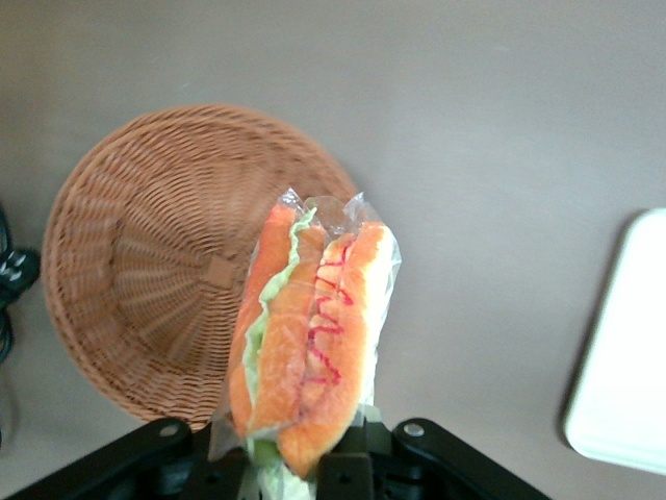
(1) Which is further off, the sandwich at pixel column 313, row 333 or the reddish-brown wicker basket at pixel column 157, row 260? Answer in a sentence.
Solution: In this photo, of the sandwich at pixel column 313, row 333 and the reddish-brown wicker basket at pixel column 157, row 260, the more distant one is the reddish-brown wicker basket.
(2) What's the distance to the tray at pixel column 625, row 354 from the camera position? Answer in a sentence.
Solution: The tray at pixel column 625, row 354 lies at roughly 415 millimeters from the camera.
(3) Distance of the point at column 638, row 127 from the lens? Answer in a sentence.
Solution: By my estimate, the point at column 638, row 127 is 389 millimeters from the camera.
